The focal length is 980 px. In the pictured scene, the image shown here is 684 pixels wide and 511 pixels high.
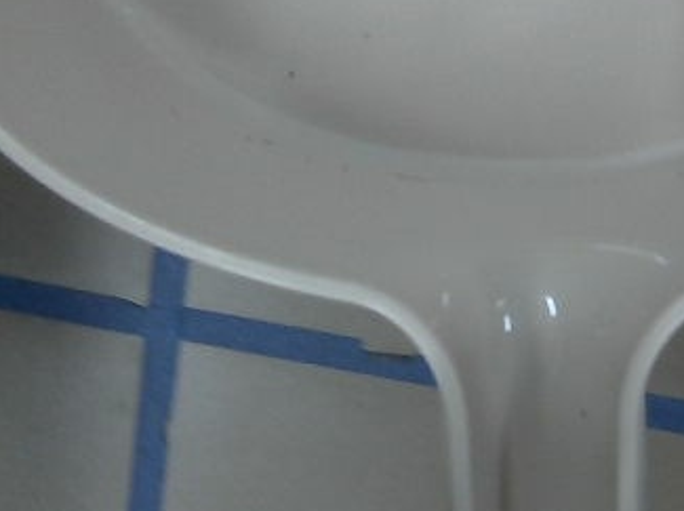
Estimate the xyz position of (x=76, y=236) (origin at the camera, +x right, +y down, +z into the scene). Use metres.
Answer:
(-0.070, -0.005, 0.272)

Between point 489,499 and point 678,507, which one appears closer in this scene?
point 489,499

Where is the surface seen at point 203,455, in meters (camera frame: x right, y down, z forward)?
(-0.039, 0.056, 0.281)

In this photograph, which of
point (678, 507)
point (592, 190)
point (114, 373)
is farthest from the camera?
point (114, 373)

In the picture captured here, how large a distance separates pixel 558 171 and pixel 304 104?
5.3 cm

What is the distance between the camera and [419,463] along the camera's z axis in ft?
0.881

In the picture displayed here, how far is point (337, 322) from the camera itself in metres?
0.263

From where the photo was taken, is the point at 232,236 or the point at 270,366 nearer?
the point at 232,236

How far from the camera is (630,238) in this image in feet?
0.557

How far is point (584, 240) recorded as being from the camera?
170 millimetres

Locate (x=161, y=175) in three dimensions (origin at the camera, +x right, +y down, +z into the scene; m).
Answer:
(-0.032, -0.014, 0.179)

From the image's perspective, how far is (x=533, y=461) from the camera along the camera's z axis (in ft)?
0.485

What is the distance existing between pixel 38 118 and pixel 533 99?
9.2 centimetres

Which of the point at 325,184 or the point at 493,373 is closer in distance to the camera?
the point at 493,373

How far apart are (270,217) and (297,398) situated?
0.340ft

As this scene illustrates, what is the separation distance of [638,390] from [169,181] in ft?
0.292

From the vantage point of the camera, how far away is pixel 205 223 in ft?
0.561

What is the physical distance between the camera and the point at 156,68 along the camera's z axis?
0.652 feet

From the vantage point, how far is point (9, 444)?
0.292m

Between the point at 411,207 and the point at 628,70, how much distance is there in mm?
52

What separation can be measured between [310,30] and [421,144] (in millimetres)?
32

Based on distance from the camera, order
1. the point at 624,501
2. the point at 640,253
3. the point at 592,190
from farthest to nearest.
the point at 592,190
the point at 640,253
the point at 624,501

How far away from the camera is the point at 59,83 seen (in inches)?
7.17
